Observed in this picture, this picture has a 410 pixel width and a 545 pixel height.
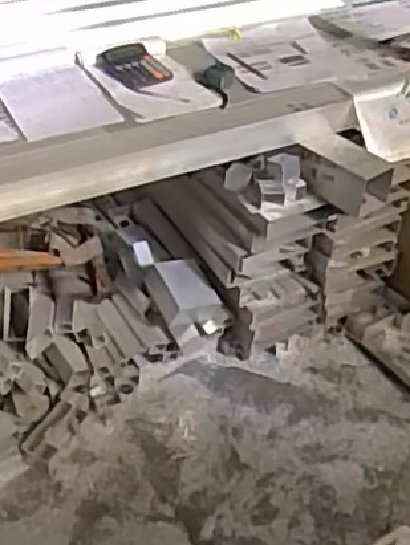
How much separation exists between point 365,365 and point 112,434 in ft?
2.093

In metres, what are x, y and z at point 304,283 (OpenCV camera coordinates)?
(0.229, 0.021, 1.877)

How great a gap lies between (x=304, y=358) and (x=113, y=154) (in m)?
0.766

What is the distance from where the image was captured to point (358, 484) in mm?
1752

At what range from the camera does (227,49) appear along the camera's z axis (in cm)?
183.9

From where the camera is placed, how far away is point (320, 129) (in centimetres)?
169.5

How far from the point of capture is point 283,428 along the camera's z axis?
1.847 m

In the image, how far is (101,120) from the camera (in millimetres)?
1572

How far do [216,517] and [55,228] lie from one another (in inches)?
28.08

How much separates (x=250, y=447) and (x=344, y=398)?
26.2 cm

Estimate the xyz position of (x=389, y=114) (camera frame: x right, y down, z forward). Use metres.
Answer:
(0.404, -0.347, 1.735)

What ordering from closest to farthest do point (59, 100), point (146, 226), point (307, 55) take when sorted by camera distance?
1. point (59, 100)
2. point (307, 55)
3. point (146, 226)

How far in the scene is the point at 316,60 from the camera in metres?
1.801

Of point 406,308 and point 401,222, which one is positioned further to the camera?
point 406,308

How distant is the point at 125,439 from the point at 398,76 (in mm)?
1018

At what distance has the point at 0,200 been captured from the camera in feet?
4.585

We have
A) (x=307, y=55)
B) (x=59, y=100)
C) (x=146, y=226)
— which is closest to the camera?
(x=59, y=100)

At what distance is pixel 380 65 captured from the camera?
183.4 centimetres

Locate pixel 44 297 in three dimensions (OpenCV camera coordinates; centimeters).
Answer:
(-36.2, 5.6, 179.0)

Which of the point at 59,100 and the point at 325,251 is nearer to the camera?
the point at 59,100

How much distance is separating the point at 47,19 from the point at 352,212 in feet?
2.948

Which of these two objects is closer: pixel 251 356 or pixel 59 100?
pixel 59 100

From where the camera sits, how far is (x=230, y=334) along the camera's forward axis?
6.292 ft
